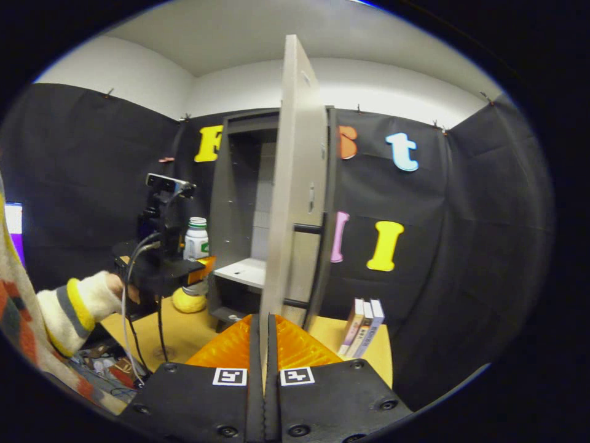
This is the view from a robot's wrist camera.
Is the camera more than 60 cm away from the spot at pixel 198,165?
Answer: Yep
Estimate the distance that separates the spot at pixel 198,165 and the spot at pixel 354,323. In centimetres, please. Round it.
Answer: 123 cm
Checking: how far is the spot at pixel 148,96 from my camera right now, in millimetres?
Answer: 884 mm
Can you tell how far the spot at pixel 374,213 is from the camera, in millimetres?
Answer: 948 mm
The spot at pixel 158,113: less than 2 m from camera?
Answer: Yep
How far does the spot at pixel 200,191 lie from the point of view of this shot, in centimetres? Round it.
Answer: 105 cm
